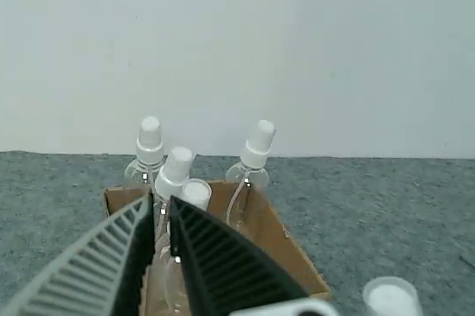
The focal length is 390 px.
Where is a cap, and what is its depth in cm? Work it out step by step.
Location: (254, 153)
Opposite edges: (249, 167), (268, 121)
Size in pixels = sqrt((268 - 249)**2 + (167 - 121)**2) = 50 px
True size ~ 5.3 cm
Distance = focal length * true size / size in pixels = 390 * 5.3 / 50 = 41.3 cm
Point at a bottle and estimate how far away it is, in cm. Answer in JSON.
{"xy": [248, 173], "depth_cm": 41.6}
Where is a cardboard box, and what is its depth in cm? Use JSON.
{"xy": [270, 235], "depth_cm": 40.2}
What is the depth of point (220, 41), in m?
0.518
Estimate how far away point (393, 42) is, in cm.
56.4
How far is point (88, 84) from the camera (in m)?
0.526
